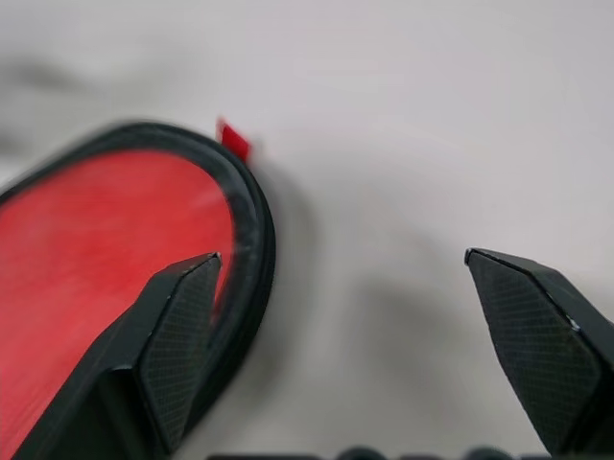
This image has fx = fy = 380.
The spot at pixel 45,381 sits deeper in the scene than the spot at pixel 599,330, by 8.2 cm.
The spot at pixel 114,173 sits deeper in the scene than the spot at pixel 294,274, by 3.6 cm.
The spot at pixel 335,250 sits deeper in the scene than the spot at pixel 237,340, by 2.8 cm.
